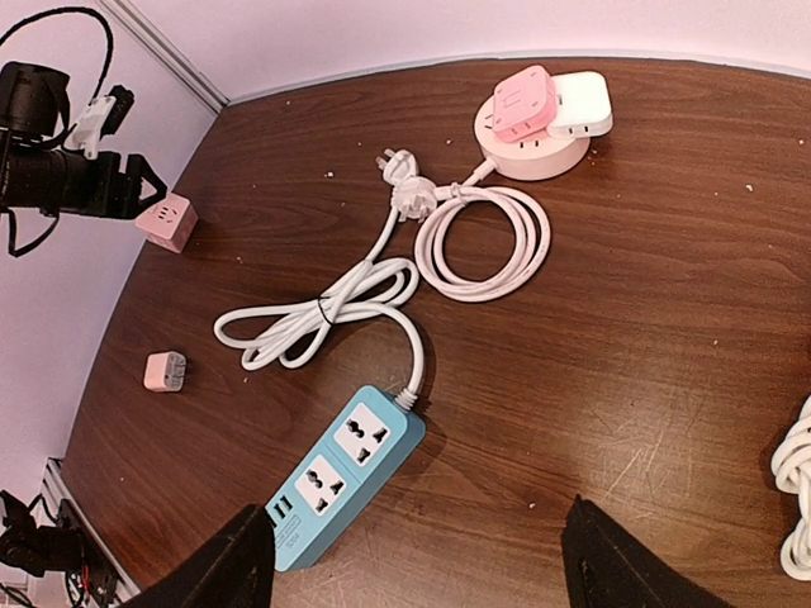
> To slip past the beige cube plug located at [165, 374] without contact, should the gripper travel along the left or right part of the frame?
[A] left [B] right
[B]
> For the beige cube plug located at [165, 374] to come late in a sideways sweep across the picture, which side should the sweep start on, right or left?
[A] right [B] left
[A]
